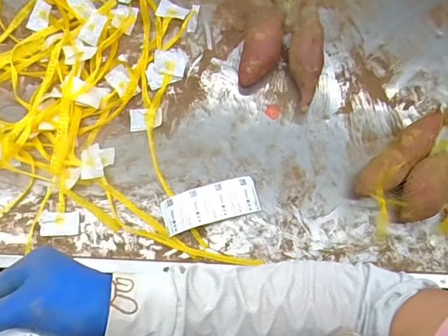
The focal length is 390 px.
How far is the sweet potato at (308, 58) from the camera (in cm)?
65.1
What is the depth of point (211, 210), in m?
0.601
